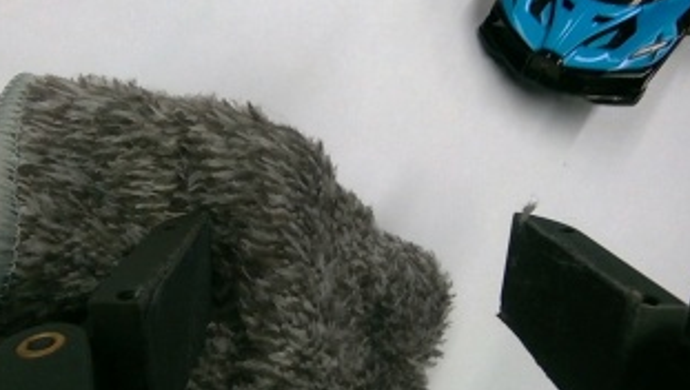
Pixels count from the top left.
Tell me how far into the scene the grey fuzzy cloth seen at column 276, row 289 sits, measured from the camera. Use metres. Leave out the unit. 0.090
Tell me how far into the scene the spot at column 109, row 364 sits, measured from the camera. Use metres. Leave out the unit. 0.058
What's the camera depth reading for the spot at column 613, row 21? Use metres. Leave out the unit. 0.192
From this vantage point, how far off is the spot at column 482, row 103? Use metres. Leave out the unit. 0.192
